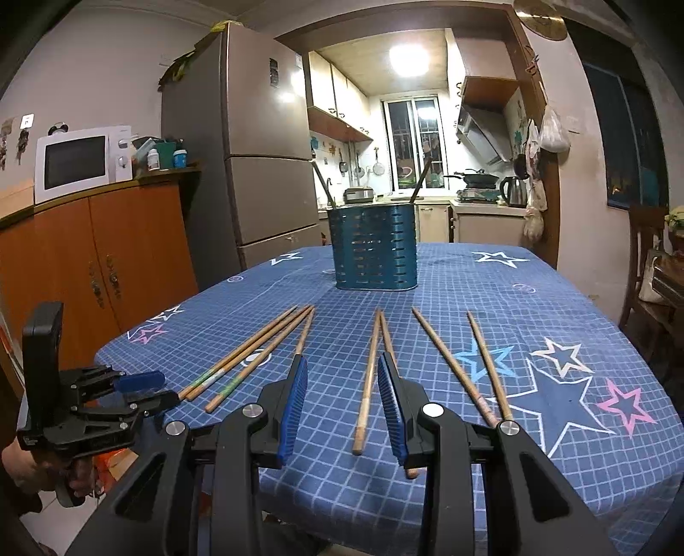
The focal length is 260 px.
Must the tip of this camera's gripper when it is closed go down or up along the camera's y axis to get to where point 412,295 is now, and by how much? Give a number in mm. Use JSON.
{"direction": "up", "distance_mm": 30}

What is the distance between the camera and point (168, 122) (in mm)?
940

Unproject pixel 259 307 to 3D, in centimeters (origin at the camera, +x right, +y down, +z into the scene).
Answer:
(-13.5, 2.6, 42.6)

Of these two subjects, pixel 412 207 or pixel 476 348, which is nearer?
pixel 476 348

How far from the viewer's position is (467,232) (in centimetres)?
144.8

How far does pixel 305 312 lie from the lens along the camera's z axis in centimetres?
37.6

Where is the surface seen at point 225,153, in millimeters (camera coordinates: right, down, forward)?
(-429, -516, 821)

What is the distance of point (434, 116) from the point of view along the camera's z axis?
280.1cm

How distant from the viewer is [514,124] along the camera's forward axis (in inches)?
52.95

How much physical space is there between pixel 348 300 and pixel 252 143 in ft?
2.773

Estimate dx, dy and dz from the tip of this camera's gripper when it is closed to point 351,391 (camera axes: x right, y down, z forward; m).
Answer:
(0.008, 0.049, 0.084)

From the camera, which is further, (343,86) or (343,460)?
(343,86)

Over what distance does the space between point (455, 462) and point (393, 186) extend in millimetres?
3708

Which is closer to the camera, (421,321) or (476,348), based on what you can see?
(476,348)

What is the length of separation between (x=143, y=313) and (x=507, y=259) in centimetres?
116.1

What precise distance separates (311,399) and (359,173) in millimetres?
3594

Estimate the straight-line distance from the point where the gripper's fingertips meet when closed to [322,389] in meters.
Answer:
0.104

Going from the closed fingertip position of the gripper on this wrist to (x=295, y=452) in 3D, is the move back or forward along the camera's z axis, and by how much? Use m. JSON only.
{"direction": "forward", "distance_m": 0.025}

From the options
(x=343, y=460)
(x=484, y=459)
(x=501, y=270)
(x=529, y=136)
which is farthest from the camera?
(x=529, y=136)

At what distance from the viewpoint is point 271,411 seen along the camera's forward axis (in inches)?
3.21

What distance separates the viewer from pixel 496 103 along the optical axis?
1422mm

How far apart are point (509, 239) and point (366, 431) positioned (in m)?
1.615

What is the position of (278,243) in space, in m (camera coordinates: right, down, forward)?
(-0.263, -0.208, 1.093)

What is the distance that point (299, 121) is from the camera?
112.3cm

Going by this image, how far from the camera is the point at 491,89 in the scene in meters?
1.187

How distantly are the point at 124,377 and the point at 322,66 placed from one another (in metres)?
2.589

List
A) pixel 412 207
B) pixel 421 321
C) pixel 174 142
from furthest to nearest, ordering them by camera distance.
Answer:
pixel 174 142 → pixel 412 207 → pixel 421 321
